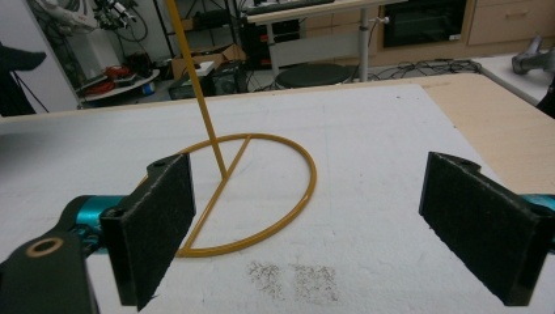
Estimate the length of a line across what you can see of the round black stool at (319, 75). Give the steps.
Physical size ≈ 31.9 cm
Edges: (276, 75), (350, 75)
Apparent size = 350 - 276 = 74 px
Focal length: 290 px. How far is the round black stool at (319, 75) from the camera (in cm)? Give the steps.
Depth = focal length * physical size / apparent size = 290 * 31.9 / 74 = 125.0 cm
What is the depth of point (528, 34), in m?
2.194
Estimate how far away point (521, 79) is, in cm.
176.2
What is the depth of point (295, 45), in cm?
177.1
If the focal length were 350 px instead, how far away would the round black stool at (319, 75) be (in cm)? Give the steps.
Depth = focal length * physical size / apparent size = 350 * 31.9 / 74 = 150.9 cm
